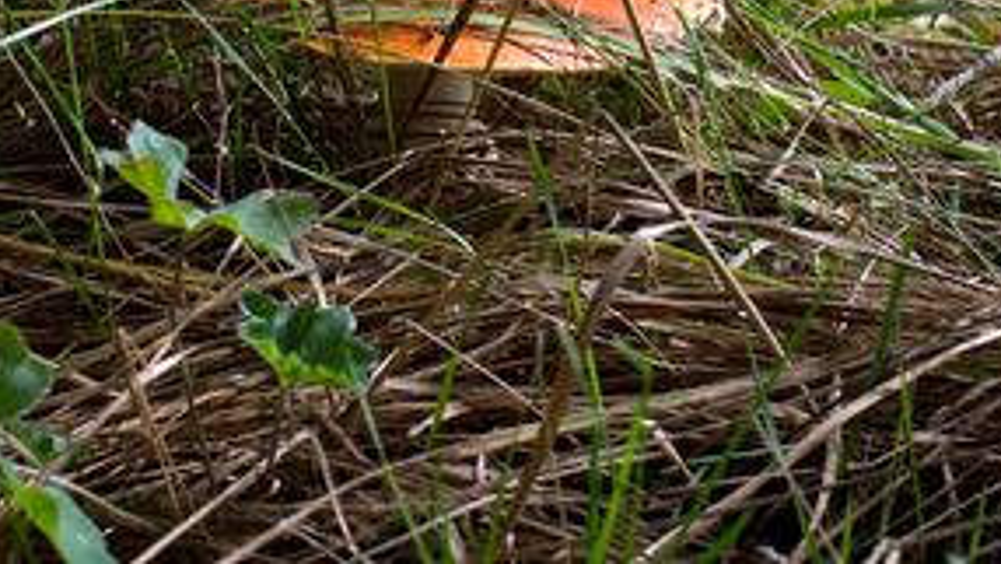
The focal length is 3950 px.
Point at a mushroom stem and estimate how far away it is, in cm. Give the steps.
Position in the image: (425, 103)
Endpoints: (383, 113), (477, 92)
Size in the image = √((477 − 383)² + (113 − 92)²) = 96 px
Real size ≈ 2.6 cm
Depth = focal length × real size ÷ size in the image = 3950 × 2.6 ÷ 96 = 107.0 cm
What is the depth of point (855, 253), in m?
1.015
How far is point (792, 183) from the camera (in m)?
1.064
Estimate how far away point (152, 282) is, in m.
0.994
